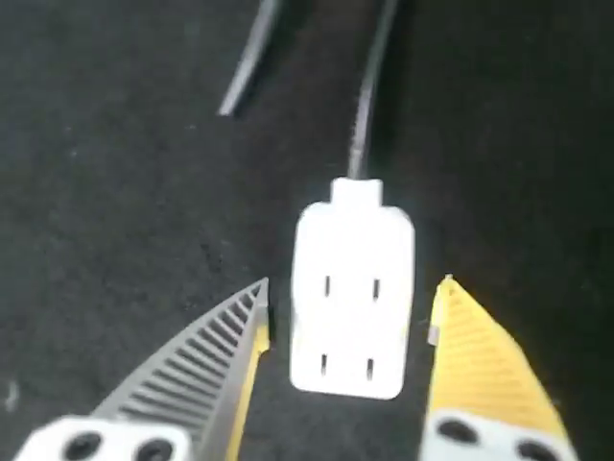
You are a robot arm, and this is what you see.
Camera-wise, the spot at <305, 109> or the spot at <191, 387>, which is closer?
=> The spot at <191, 387>.
Camera-wise, the spot at <278, 258> or the spot at <198, 430>, which is closer?
=> The spot at <198, 430>.
Camera-wise, the spot at <120, 174> or the white outlet socket @ <354, 318>, which is closer?
=> The white outlet socket @ <354, 318>.
Camera-wise, the spot at <279, 390> or the spot at <344, 127>, which is closer?
=> The spot at <344, 127>.
